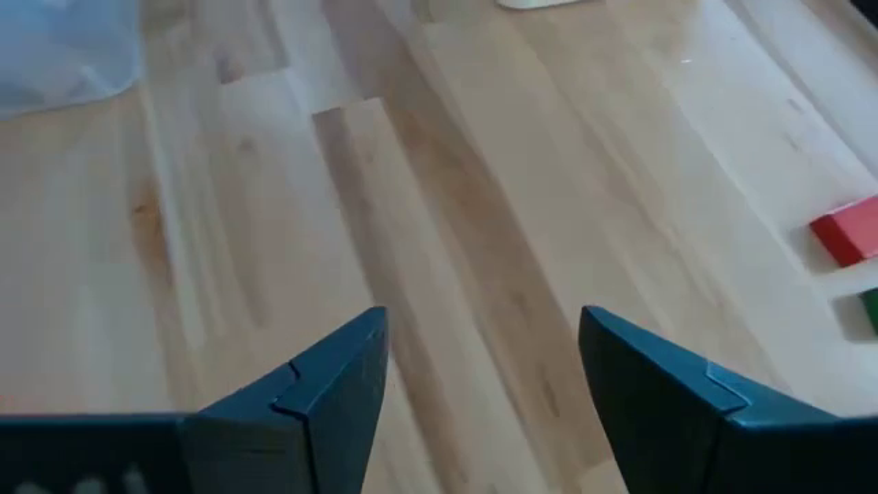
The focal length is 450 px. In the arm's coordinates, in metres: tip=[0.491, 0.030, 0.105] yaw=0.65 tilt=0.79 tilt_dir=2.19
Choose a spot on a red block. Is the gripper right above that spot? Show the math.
Red block: at (845, 228)
Where the gripper would land: (464, 386)
Gap right in the picture ≈ 0.209 m
Gap up in the picture ≈ 0.082 m
Picture right, in the arm's axes = (cos(yaw), sin(yaw)) = (cos(0.65), sin(0.65)) = (0.796, 0.605)
Picture up, in the arm's axes = (-sin(yaw), cos(yaw)) = (-0.605, 0.796)
Move = gap right × picture right + gap up × picture up = 0.209 × (0.796, 0.605) + 0.082 × (-0.605, 0.796) = (0.117, 0.192) m
Target = tip + move = (0.491, 0.030) + (0.117, 0.192) = (0.608, 0.222) m
Distance to move = √(0.117² + 0.192²) = 0.225 m
Lined up (within 0.02 m)? 0.225 ≥ 0.02, so no
